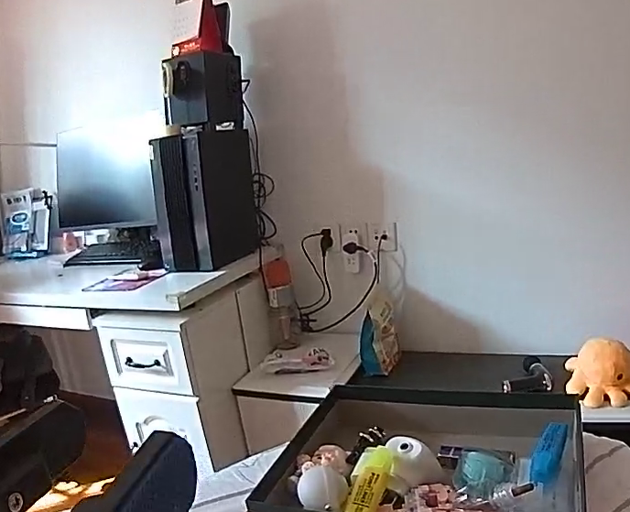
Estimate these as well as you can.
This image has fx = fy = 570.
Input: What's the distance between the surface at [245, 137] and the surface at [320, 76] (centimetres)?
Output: 28.8 centimetres
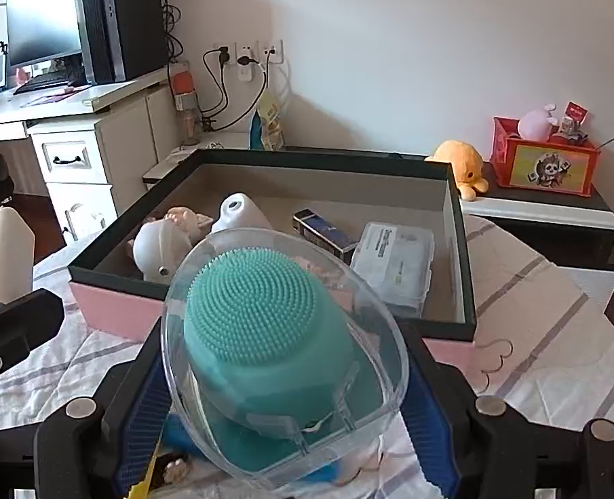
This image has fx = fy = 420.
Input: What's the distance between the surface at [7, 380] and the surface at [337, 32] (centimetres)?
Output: 133.9 centimetres
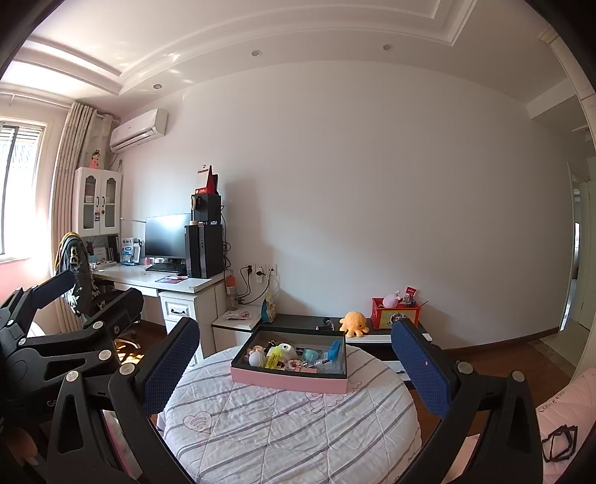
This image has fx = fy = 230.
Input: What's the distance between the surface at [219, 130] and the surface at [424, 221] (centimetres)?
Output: 185.7 centimetres
